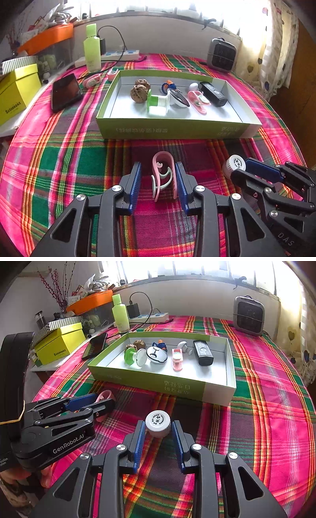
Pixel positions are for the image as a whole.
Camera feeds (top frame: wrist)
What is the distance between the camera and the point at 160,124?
131mm

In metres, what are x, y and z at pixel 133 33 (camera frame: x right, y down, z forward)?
(-0.115, -0.484, 0.426)

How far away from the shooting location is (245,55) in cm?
47.4

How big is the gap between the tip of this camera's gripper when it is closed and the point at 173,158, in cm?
2.2

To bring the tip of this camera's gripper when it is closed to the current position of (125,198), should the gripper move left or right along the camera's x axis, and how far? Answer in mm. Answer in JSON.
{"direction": "left", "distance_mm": 22}

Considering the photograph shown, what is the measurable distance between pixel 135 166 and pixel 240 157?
0.403 feet

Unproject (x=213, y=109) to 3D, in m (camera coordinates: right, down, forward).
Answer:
(0.104, -0.046, 0.209)

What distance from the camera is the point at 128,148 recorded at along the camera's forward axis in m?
0.14

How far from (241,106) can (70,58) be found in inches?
28.61

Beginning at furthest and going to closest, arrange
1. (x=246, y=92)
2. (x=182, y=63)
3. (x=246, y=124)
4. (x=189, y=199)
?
1. (x=182, y=63)
2. (x=246, y=92)
3. (x=246, y=124)
4. (x=189, y=199)

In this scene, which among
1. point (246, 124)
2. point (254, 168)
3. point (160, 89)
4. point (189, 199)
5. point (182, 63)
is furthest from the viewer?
point (182, 63)

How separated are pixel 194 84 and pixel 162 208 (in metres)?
0.21

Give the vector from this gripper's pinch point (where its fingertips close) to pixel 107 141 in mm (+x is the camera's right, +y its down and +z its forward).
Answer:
(-64, -26, 15)

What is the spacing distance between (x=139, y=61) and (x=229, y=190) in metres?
0.42

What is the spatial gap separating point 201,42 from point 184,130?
2.062 ft

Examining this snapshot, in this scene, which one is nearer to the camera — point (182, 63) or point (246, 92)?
point (246, 92)

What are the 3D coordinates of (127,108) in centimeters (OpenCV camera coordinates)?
(-4.8, -4.1, 18.6)

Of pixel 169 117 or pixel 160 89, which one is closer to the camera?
pixel 169 117

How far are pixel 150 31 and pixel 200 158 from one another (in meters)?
0.60

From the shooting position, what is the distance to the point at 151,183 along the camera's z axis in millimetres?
118

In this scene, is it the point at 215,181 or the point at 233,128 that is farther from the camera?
the point at 233,128

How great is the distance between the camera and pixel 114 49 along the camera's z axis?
0.47m

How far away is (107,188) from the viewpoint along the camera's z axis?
0.11 m

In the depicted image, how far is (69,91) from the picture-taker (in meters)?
0.20

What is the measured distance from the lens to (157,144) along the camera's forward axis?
14.9cm

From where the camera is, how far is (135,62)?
1.160 ft

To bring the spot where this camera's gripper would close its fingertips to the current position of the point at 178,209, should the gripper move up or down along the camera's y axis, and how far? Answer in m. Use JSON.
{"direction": "down", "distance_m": 0.039}
